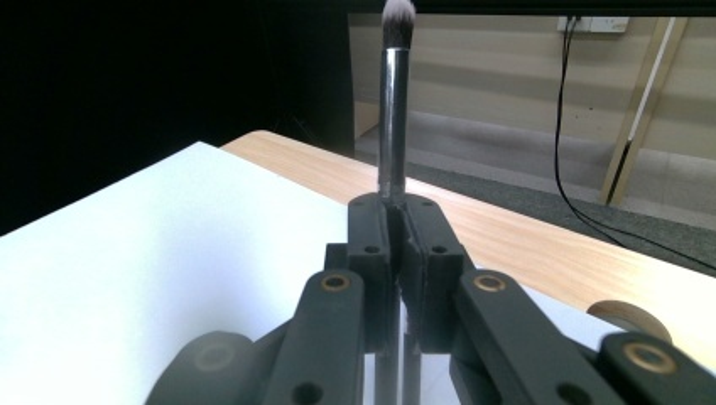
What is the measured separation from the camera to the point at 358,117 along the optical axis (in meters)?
1.871

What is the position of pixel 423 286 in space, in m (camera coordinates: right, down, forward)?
(0.014, 0.018, 0.076)

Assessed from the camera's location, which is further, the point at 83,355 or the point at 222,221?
the point at 222,221

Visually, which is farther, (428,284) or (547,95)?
(547,95)

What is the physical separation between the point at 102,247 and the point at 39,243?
0.080 metres

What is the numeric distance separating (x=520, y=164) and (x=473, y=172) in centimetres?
20.1

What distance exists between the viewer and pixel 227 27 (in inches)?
39.97

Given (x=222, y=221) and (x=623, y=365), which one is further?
(x=222, y=221)

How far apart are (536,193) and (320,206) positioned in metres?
1.354

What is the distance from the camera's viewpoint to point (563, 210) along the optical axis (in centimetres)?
139.4

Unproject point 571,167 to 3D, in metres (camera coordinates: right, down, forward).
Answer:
(0.855, -0.135, 1.457)

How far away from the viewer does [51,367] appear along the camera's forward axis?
0.261 metres

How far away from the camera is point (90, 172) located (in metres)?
0.839

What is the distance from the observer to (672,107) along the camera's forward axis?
3.416 feet

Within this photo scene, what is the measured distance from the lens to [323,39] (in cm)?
118.0

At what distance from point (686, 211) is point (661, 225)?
92mm

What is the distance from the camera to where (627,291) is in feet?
0.896
